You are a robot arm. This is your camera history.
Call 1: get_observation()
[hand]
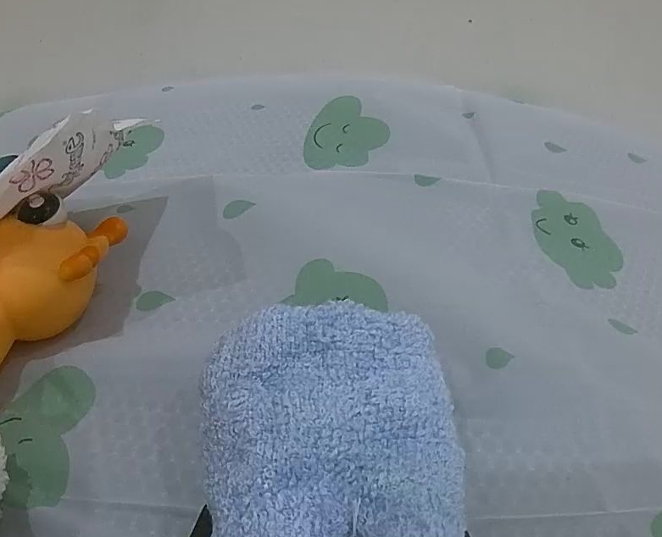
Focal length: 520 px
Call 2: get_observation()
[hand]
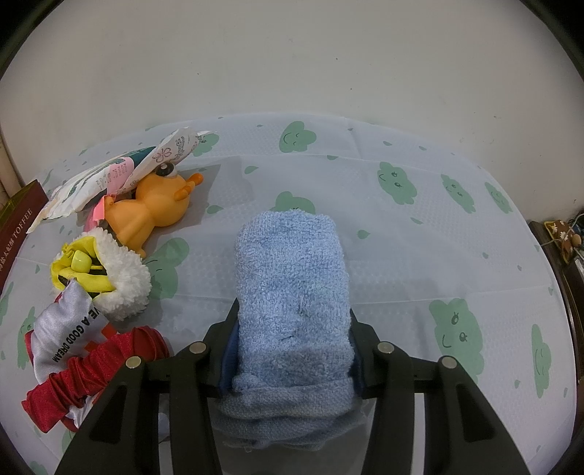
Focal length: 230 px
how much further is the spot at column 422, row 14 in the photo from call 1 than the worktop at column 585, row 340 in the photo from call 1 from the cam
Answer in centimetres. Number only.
13

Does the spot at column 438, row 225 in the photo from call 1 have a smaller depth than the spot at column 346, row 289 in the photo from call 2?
no

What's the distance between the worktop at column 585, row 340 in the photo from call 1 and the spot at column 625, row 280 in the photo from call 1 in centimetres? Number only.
5

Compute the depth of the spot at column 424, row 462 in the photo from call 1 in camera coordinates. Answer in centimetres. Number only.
10

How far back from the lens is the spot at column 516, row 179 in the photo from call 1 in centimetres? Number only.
25

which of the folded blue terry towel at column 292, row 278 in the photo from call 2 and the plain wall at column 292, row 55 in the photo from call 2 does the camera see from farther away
plain wall

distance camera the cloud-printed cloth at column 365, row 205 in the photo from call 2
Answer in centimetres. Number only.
18

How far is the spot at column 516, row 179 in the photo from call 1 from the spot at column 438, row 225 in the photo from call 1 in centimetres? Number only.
7

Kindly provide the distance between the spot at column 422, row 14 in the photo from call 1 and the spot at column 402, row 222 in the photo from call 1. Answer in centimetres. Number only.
17

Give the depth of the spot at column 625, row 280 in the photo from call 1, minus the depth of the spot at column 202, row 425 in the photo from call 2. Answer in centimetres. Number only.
16

